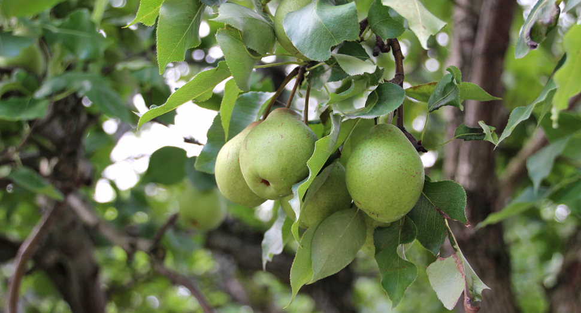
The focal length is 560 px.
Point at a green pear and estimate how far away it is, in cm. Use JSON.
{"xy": [385, 174], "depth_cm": 37.6}
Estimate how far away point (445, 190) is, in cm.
40.2
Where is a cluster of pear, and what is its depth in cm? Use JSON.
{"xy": [289, 155], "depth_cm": 39.4}
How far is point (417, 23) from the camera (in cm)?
35.0
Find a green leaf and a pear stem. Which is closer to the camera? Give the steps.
Green leaf: at (314, 168), depth ≈ 36.3 cm
Pear stem: at (280, 91), depth ≈ 45.1 cm
Depths: 36.3 < 45.1
Closer to the camera: green leaf
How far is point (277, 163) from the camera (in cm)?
39.1
